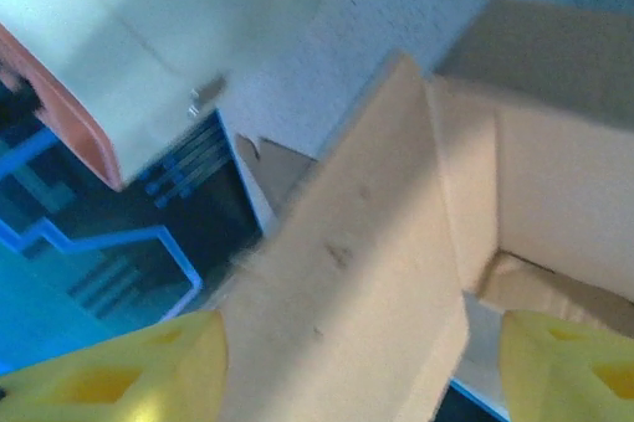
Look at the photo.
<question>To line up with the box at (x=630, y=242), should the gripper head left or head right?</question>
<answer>Right</answer>
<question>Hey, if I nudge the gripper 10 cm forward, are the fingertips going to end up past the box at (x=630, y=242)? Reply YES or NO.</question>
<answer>NO</answer>
